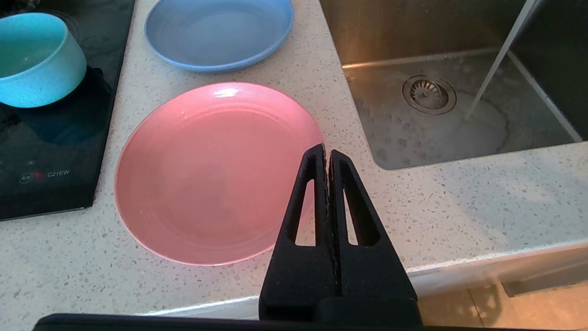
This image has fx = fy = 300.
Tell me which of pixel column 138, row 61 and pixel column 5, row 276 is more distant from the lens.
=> pixel column 138, row 61
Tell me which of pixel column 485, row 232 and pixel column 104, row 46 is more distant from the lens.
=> pixel column 104, row 46
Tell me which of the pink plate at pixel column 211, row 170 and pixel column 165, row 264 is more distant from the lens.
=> pink plate at pixel column 211, row 170
